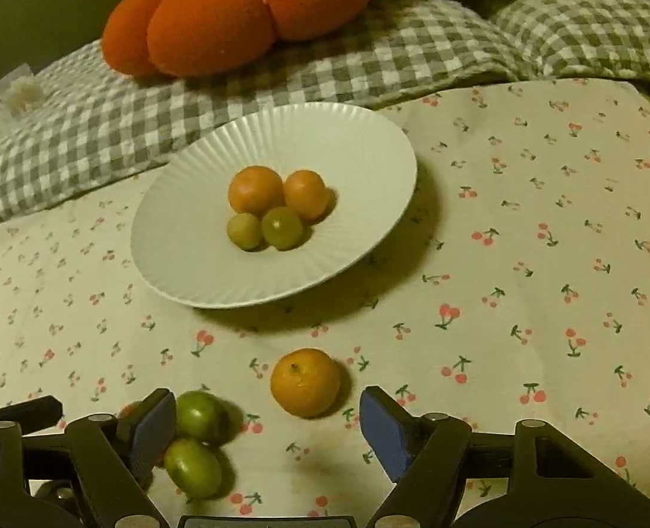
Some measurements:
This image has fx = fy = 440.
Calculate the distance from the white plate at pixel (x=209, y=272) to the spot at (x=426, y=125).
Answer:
Between the white plate at pixel (x=209, y=272) and the spot at (x=426, y=125), the distance is 8.7 inches.
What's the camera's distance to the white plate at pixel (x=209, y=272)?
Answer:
From the lens, the white plate at pixel (x=209, y=272) is about 11.3 inches away.
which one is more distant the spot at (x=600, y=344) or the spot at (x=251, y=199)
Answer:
Between the spot at (x=600, y=344) and the spot at (x=251, y=199), the more distant from the lens is the spot at (x=251, y=199).
